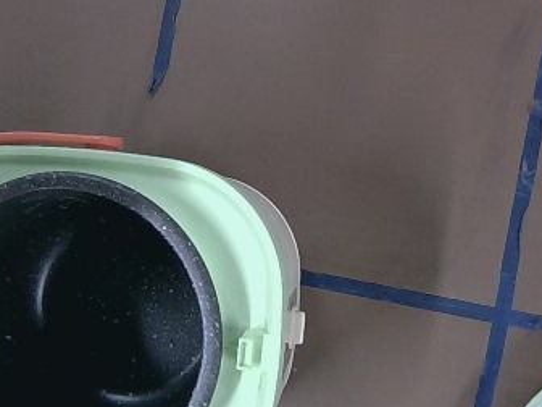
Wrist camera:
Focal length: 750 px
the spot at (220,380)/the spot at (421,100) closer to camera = The spot at (220,380).
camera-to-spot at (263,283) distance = 32 cm.
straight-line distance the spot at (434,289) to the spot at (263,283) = 19 cm.
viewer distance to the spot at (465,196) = 47 cm.
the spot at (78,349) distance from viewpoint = 44 cm.
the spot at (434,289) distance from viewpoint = 47 cm.
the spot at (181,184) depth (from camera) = 32 cm.
